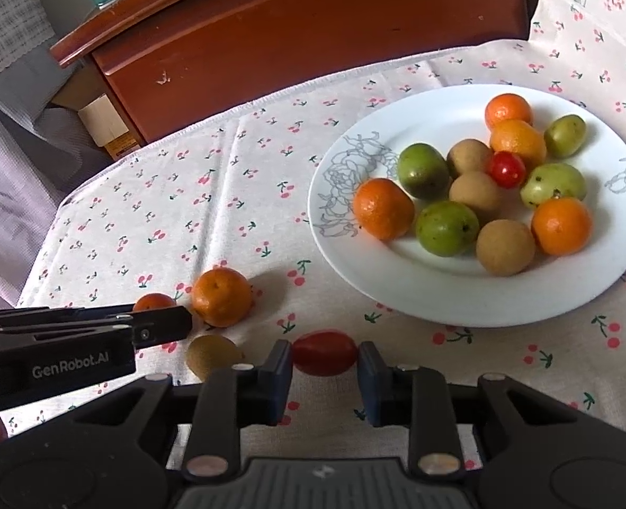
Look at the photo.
### Could you estimate how far the red tomato located at (326,351) is from the camera?
approximately 14.0 cm

### How much distance separates the camera from the point at (278,173)?
approximately 29.2 cm

### how far between the point at (342,60) and the red tomato located at (326,351)
approximately 30.5 cm

